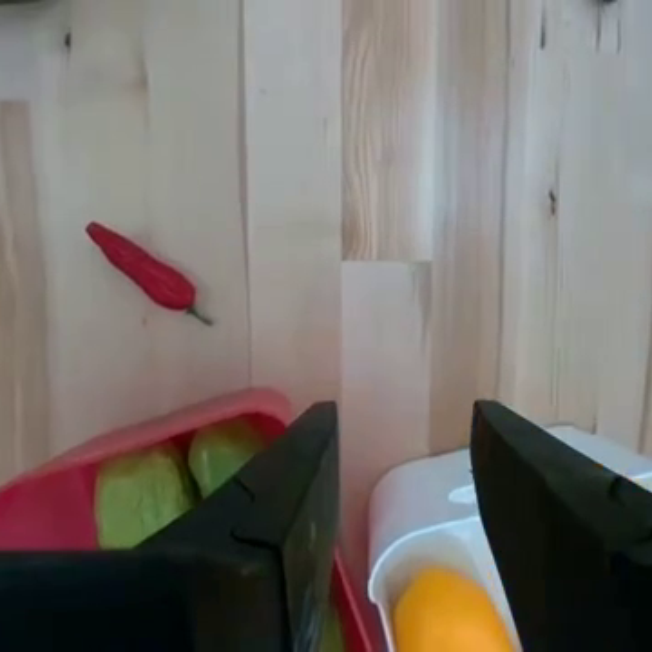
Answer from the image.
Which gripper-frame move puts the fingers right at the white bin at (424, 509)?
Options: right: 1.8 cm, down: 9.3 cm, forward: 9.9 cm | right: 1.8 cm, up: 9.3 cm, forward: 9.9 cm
right: 1.8 cm, down: 9.3 cm, forward: 9.9 cm
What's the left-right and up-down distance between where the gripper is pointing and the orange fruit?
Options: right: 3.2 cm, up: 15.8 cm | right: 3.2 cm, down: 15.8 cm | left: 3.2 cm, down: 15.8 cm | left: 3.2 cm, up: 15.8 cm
right: 3.2 cm, down: 15.8 cm
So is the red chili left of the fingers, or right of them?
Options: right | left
left
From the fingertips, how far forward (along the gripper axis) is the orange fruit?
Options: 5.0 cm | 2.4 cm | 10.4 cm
10.4 cm
